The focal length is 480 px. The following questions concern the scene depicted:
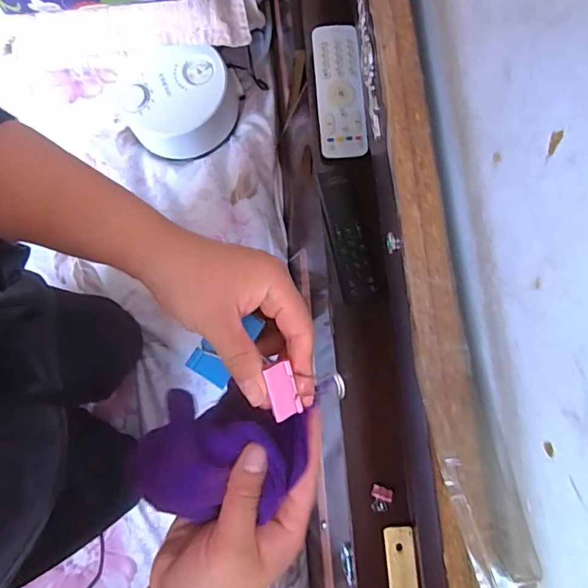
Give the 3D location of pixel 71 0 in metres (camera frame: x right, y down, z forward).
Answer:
(-0.331, -0.436, 0.666)

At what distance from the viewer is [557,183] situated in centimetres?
26.1

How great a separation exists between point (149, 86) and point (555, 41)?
0.676 metres

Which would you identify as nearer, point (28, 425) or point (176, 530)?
point (176, 530)

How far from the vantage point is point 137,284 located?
2.652 ft

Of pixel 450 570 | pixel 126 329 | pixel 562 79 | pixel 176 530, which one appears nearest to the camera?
pixel 562 79

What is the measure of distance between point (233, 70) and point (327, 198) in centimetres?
44.4

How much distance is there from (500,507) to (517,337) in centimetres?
12.4

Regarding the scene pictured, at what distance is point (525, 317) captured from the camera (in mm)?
313

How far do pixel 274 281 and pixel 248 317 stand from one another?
3.2 centimetres

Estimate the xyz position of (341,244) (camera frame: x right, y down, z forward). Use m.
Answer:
(0.053, -0.056, 0.528)

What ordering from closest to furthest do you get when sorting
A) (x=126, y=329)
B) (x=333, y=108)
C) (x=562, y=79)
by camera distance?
(x=562, y=79)
(x=333, y=108)
(x=126, y=329)

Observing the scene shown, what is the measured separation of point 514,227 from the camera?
1.040 feet

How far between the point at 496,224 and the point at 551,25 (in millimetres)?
130

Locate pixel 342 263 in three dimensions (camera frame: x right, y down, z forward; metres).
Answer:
(0.053, -0.035, 0.529)

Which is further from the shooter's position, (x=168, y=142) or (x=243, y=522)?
(x=168, y=142)

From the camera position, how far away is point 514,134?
30.2cm

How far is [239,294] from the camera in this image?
11.03 inches

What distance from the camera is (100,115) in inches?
33.26

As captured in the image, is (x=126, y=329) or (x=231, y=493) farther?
(x=126, y=329)

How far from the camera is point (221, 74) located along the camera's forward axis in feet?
2.521

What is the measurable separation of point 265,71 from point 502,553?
2.571 feet

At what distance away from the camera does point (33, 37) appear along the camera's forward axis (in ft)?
2.561
